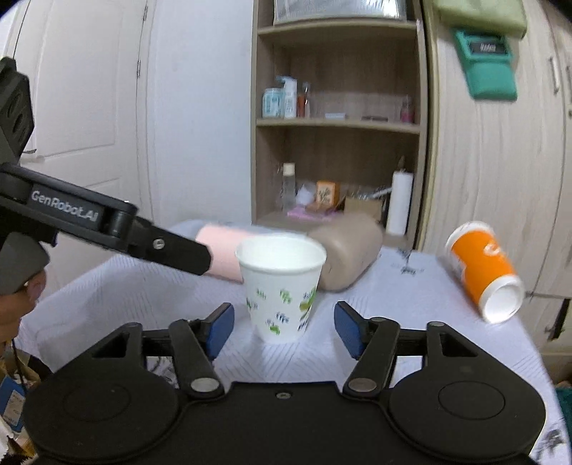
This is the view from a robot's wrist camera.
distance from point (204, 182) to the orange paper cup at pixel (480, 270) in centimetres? Around 124.8 cm
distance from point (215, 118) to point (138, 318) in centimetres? Around 112.6 cm
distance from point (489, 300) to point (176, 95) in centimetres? Around 147.4 cm
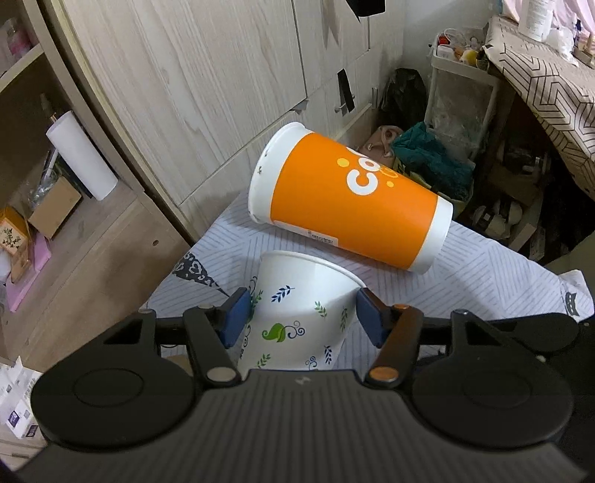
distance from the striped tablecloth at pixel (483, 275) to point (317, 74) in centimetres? Around 57.3 cm
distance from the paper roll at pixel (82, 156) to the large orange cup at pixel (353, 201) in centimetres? Around 45.5 cm
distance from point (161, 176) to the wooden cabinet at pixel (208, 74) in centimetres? Around 17.7 cm
